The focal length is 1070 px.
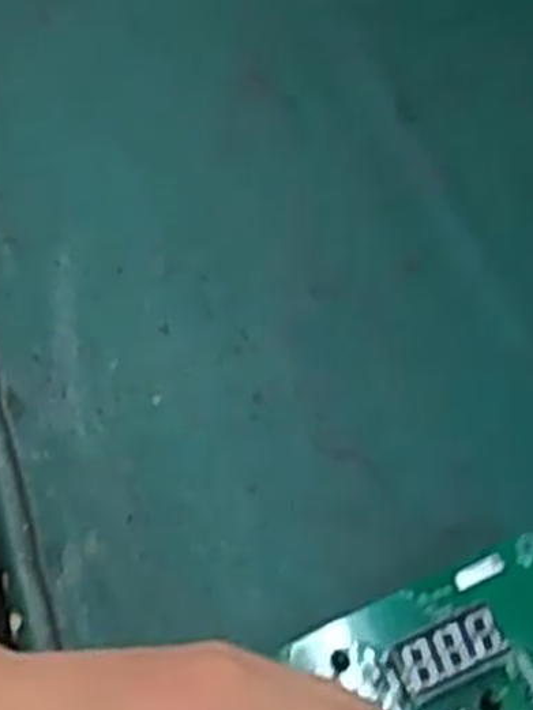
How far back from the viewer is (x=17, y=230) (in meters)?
0.500

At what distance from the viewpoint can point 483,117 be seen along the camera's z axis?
572mm

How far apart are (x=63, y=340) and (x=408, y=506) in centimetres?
16.4

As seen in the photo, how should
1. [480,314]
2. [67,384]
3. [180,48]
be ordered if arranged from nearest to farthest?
[67,384]
[480,314]
[180,48]

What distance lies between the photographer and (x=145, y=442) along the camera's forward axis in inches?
17.85

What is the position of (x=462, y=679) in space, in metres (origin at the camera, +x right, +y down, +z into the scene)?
(0.068, 0.111, 0.390)

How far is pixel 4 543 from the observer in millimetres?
427

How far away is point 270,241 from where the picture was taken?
20.33 inches

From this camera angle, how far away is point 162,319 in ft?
1.587

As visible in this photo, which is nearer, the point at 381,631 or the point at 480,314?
the point at 381,631

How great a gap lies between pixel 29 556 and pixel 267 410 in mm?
116

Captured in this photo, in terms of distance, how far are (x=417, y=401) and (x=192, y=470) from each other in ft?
0.345

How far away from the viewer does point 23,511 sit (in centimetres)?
43.1

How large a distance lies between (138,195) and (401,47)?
18.4cm

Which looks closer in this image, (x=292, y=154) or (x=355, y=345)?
(x=355, y=345)

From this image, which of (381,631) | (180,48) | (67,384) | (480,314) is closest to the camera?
(381,631)

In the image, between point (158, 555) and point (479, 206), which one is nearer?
point (158, 555)

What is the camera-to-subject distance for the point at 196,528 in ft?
1.430

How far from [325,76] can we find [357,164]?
62mm

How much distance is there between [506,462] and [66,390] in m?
0.190

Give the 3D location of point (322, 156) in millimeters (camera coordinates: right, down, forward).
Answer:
(29, -103, 549)

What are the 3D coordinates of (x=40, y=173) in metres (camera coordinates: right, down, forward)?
(-0.112, -0.090, 0.521)

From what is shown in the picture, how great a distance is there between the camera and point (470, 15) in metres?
0.610
